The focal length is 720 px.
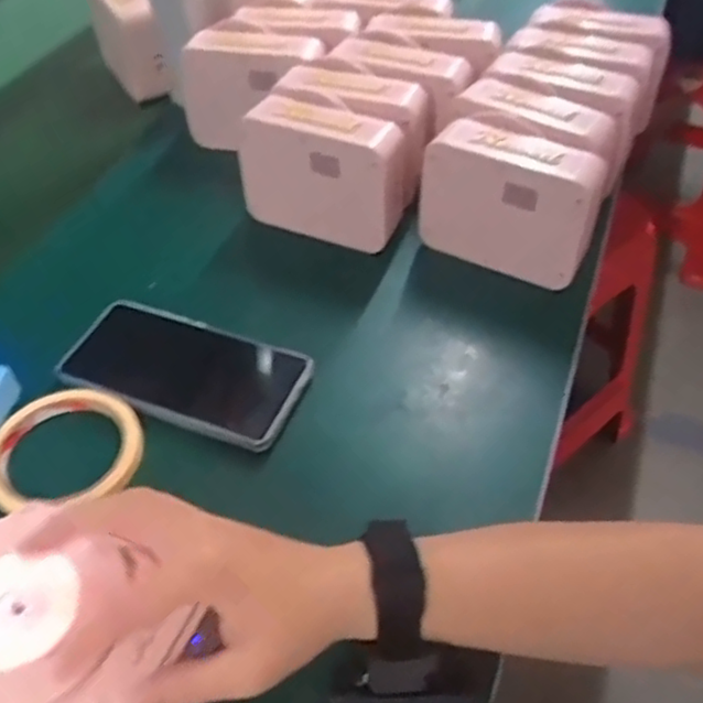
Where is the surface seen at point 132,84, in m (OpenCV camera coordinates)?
(-0.235, -0.287, 0.777)

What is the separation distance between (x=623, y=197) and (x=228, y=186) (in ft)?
2.05

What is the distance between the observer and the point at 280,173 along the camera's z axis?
1.877ft

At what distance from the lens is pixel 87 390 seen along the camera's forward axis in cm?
48.2

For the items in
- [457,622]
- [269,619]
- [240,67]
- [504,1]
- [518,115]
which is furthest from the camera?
[504,1]

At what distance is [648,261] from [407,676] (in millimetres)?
893

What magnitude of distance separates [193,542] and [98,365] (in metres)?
0.26

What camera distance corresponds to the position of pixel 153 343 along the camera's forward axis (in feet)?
1.75

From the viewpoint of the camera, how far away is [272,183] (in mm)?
582

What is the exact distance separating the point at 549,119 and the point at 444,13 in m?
0.19

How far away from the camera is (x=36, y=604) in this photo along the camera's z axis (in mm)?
355

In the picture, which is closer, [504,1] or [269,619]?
[269,619]

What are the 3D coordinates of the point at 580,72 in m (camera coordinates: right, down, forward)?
(0.187, -0.228, 0.587)

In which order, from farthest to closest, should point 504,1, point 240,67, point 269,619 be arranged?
point 504,1 > point 240,67 > point 269,619

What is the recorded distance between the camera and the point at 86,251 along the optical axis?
0.59 metres

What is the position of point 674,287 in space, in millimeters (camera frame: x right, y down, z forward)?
(710, -142, 1580)

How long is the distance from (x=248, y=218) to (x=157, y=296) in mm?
104

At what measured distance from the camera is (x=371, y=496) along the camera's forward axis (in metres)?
0.52

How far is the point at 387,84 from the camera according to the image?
57.8cm

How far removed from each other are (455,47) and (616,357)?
2.590 ft

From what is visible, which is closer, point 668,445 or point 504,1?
point 504,1

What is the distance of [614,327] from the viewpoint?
1179mm
